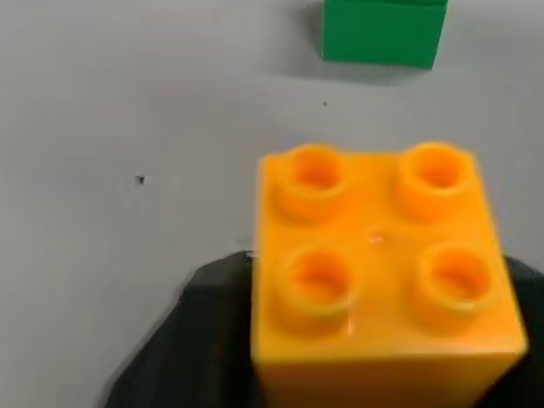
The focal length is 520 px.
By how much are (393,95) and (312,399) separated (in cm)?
9.5

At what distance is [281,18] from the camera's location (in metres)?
0.17

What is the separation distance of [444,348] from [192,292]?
0.04 metres

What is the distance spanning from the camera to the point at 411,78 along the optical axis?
5.69 inches

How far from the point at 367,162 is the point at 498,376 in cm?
3.6

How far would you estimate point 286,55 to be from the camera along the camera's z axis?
0.511 feet

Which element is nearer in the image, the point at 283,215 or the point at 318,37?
the point at 283,215

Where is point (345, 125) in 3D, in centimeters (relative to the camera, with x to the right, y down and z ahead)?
(1.9, -2.0, 13.6)

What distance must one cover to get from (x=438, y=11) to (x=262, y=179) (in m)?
0.08

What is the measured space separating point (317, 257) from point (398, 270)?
0.45 inches

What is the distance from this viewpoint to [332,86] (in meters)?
0.15

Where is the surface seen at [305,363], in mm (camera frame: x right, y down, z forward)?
(4, 20, 63)

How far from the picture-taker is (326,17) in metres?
0.14

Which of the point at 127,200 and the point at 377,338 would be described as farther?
the point at 127,200

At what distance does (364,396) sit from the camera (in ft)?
0.23

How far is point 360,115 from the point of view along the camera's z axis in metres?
0.14

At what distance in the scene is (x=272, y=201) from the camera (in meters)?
0.07

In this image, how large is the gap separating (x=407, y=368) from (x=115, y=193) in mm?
85

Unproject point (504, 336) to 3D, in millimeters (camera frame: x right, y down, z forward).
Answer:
(30, 17, 63)

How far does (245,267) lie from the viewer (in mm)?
86

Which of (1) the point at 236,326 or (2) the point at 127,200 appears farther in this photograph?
(2) the point at 127,200
